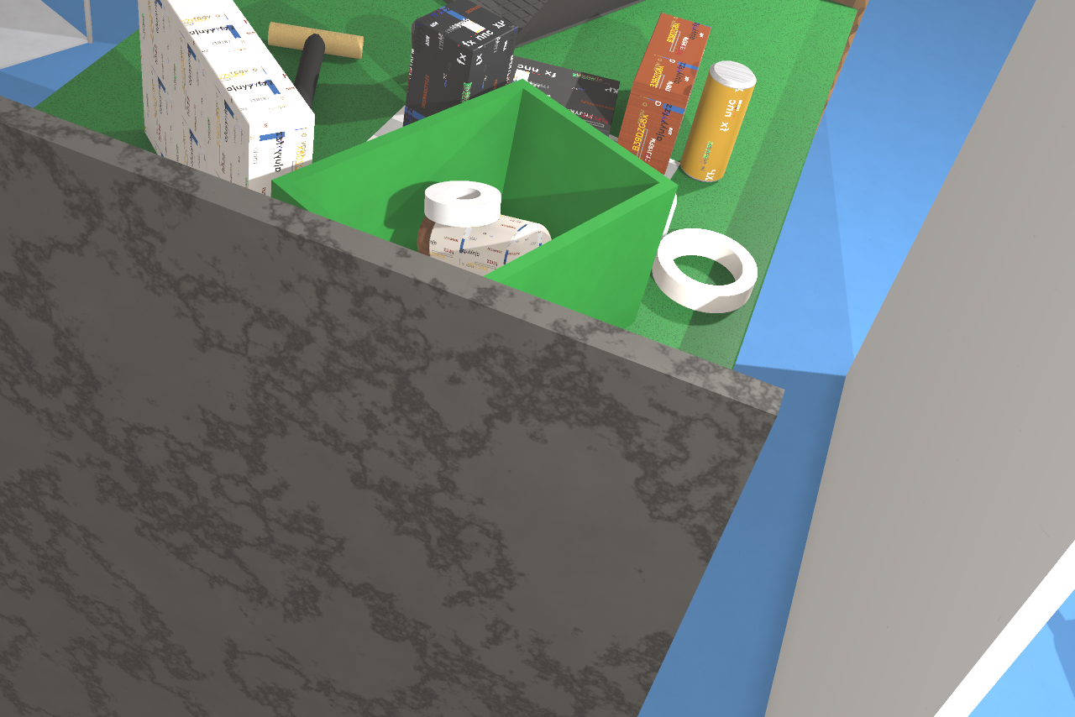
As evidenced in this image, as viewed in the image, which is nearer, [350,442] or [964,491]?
[350,442]

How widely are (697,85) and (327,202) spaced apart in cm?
68.0

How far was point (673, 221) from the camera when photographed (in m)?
1.354

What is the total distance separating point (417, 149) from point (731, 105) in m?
0.405

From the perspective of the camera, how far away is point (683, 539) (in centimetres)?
66.7

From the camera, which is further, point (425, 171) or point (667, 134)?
point (667, 134)

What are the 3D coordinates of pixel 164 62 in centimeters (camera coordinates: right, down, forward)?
(-35.6, -28.2, 116.4)

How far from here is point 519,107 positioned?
3.900ft

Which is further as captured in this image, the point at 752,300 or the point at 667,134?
the point at 667,134

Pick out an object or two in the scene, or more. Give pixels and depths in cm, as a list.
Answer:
- can (717, 121): 135.5 cm
- box (663, 90): 134.2 cm

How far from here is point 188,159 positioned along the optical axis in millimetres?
1176

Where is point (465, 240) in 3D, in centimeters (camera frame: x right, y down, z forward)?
(-6.4, -10.5, 108.8)

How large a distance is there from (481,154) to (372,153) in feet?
0.512

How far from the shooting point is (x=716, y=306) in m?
1.247

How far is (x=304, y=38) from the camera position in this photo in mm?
1445

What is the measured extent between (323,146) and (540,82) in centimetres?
27.8

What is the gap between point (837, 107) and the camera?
2.966 meters

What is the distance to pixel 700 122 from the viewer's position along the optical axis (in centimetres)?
136.9
